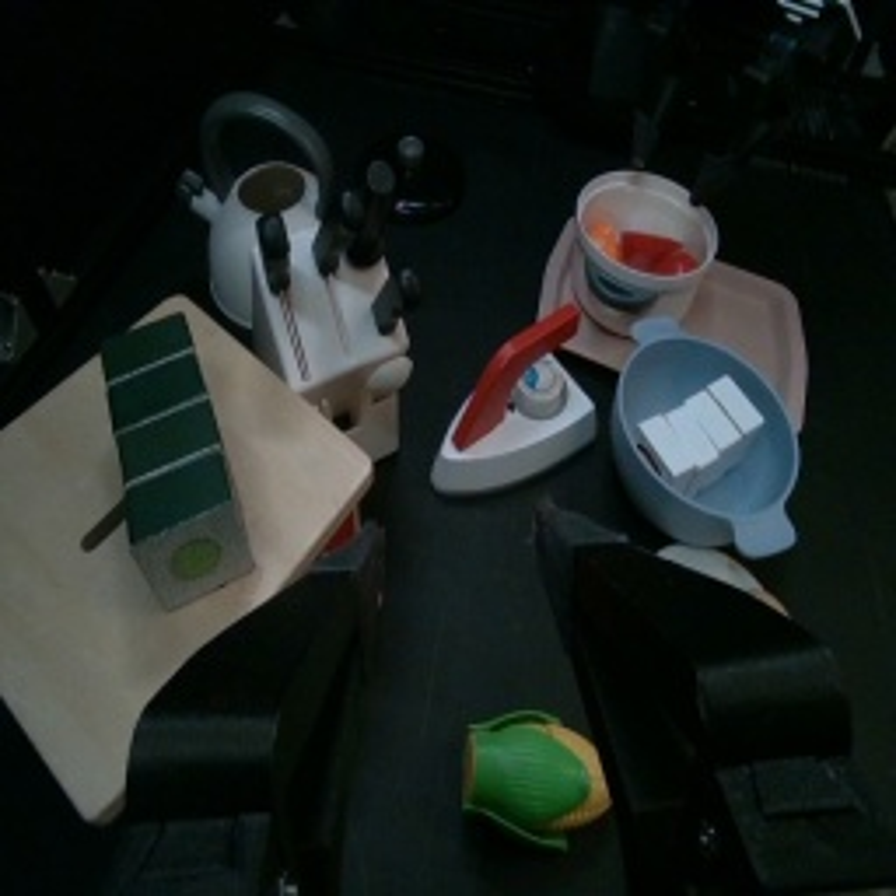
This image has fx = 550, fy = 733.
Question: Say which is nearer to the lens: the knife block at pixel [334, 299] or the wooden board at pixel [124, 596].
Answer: The wooden board

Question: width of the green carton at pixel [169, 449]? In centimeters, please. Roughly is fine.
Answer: Approx. 4 centimeters

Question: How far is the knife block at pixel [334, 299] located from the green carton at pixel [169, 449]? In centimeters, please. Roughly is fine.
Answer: Approx. 13 centimeters

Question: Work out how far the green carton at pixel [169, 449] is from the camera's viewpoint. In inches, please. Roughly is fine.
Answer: Approx. 10 inches

